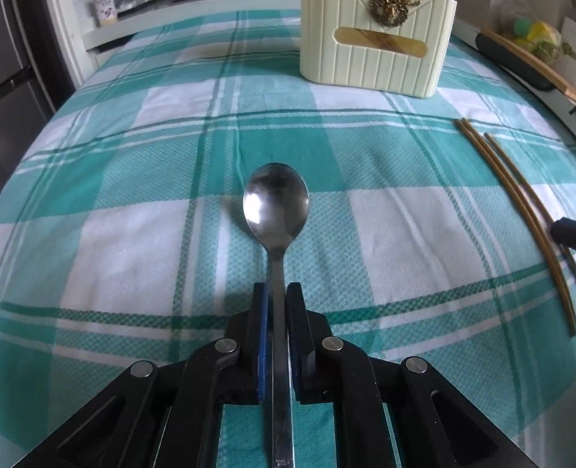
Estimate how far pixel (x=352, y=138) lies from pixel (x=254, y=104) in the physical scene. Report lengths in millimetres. 95 mm
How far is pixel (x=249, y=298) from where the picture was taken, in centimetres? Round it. 13 cm
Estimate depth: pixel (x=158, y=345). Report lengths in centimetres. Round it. 11 cm
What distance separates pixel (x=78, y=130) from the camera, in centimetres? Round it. 22 cm
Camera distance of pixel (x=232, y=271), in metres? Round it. 0.14 m
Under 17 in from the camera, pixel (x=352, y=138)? yes
